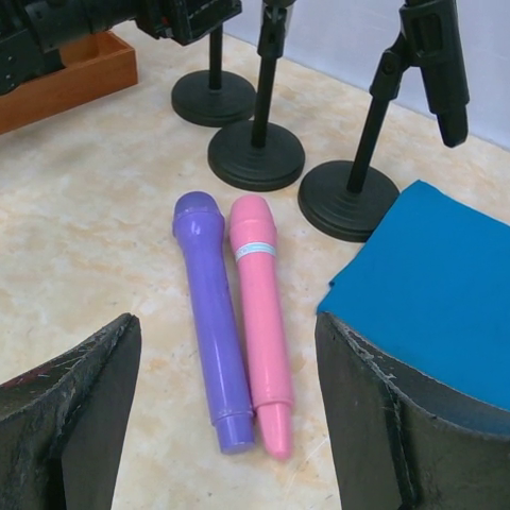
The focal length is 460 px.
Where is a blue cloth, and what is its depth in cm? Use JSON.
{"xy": [507, 318], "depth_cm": 40.2}
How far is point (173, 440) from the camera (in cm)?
33.4
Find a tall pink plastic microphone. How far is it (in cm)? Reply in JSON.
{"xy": [254, 231], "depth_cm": 41.2}
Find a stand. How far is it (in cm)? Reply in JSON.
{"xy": [213, 96], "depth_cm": 58.3}
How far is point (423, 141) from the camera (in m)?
0.588
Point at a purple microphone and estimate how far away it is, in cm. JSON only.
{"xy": [198, 228], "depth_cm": 40.7}
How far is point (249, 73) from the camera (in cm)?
65.9
